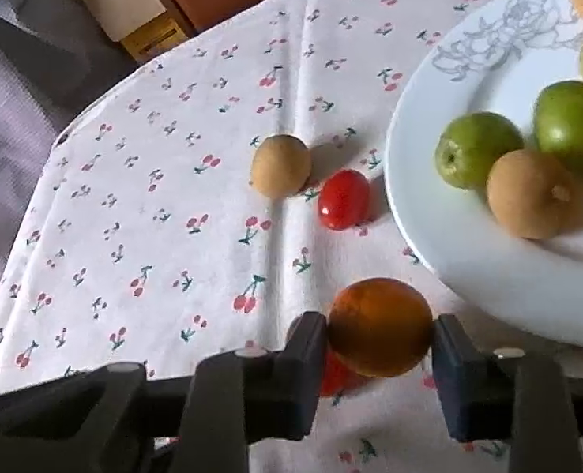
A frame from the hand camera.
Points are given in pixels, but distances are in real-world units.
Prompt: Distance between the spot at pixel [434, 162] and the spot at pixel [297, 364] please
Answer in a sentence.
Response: The distance separating the spot at pixel [434, 162] and the spot at pixel [297, 364] is roughly 13.2 cm.

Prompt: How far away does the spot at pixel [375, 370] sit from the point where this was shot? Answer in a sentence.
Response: Looking through the camera, the spot at pixel [375, 370] is about 13.6 cm away.

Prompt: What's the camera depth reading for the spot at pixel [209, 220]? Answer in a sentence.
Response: Measured from the camera, the spot at pixel [209, 220] is 29.0 cm away.

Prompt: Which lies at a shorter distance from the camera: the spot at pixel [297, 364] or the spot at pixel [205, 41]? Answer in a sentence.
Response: Comparing the spot at pixel [297, 364] and the spot at pixel [205, 41], the smaller distance from the camera belongs to the spot at pixel [297, 364].

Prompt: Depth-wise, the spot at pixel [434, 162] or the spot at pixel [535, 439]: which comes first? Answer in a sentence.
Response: Of the spot at pixel [434, 162] and the spot at pixel [535, 439], the lower depth value goes to the spot at pixel [535, 439].

